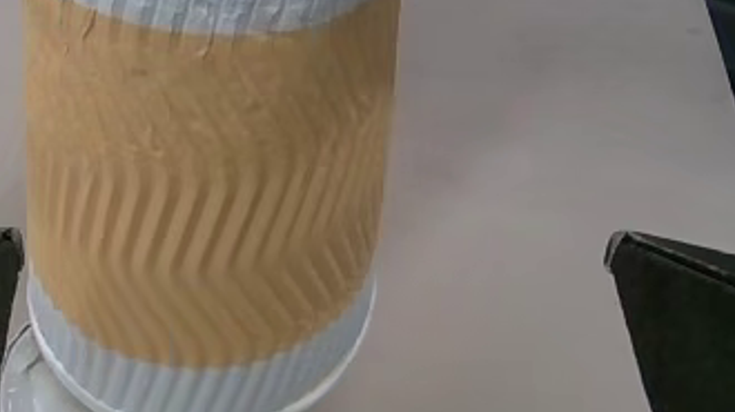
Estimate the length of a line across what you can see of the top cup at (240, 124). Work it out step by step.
Actual size ≈ 5.3 cm
Endpoints: (26, 129), (387, 122)
Size in pixels = √((387 − 26)² + (129 − 122)²) = 361 px
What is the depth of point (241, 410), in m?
0.144
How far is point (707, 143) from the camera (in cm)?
33.4
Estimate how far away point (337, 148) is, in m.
0.123
